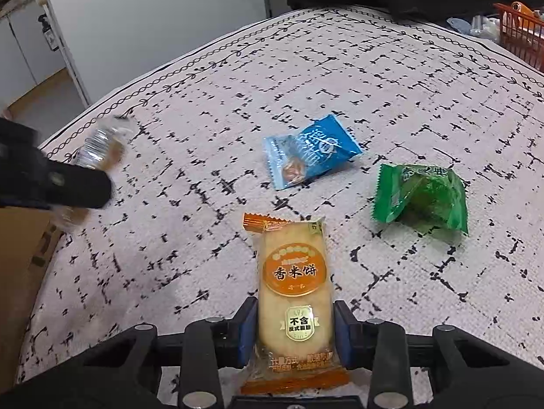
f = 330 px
- What's the range from the camera to the cloth located at [540, 276]?
- It's roughly 148 mm from the lens.
- How long does the blue packet located at [319, 148] measure from end to end?
- It measures roughly 62 mm.
